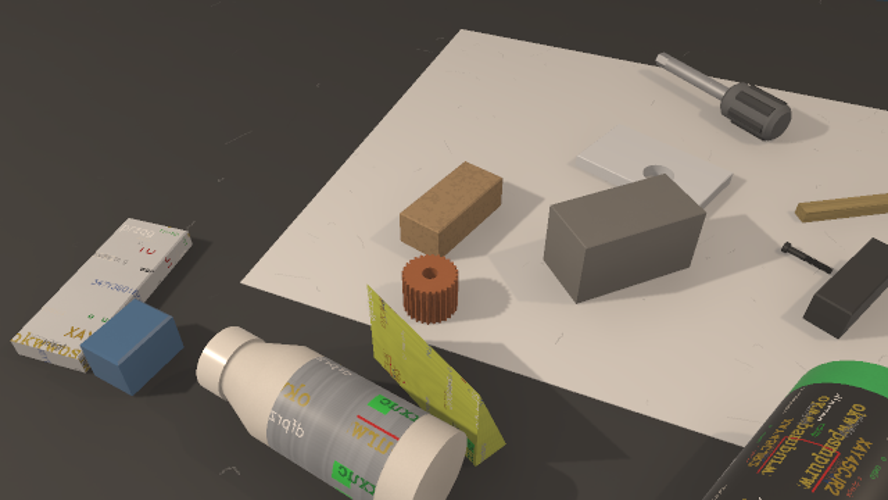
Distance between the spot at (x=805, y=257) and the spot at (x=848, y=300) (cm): 4.8
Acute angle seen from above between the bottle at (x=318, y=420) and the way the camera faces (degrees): 57
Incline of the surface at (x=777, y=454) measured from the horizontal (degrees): 40
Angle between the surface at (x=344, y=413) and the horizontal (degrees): 12
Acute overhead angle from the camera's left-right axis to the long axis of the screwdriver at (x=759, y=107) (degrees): 56
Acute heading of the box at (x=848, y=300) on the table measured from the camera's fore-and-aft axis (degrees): 48
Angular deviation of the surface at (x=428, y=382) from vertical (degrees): 0
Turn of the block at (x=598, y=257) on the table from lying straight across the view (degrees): 23
